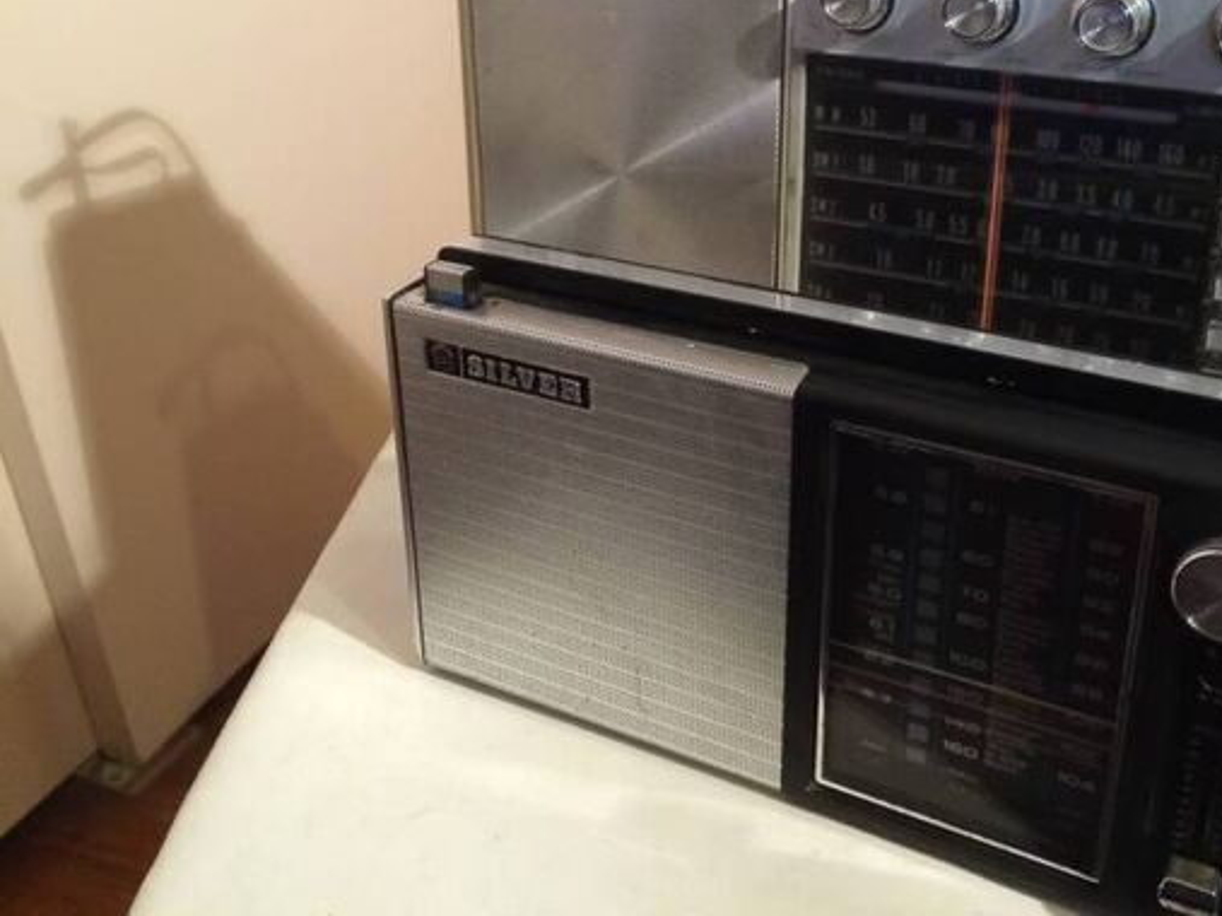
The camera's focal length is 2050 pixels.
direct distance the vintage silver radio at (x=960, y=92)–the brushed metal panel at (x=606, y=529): 19 cm
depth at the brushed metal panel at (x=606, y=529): 55 cm
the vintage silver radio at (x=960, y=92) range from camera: 64 cm
